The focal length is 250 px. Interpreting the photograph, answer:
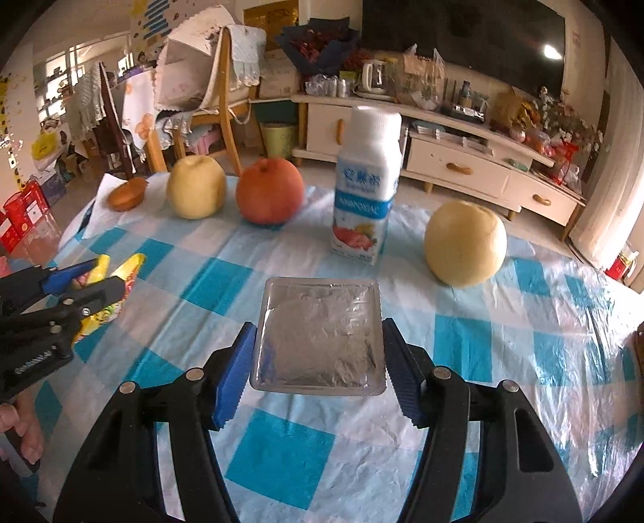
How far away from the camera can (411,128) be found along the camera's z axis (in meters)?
1.03

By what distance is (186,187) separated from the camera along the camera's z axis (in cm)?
24.1

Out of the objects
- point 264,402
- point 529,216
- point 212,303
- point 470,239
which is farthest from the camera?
point 529,216

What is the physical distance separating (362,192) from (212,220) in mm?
190

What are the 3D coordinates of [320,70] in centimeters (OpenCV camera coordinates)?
(1.2, -100.6, 100.5)

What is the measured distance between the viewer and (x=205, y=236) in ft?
0.85

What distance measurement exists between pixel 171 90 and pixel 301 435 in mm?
1547

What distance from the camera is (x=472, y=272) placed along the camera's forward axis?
0.582 ft

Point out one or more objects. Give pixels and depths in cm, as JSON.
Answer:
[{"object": "checked tablecloth", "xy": [523, 333], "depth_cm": 16.5}, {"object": "flat silver foil pouch", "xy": [317, 338], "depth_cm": 11.0}]

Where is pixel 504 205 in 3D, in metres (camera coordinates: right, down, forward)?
(1.003, -0.310, 1.030)

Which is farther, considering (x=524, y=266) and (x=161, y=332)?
(x=524, y=266)

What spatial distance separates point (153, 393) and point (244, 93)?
1.56 meters

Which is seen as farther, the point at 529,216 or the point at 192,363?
the point at 529,216

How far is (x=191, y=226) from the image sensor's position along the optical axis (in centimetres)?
27.3

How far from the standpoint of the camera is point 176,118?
1071mm

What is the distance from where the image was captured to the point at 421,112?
94.1cm

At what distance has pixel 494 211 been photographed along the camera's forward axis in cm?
111.8

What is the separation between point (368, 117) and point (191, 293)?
206mm
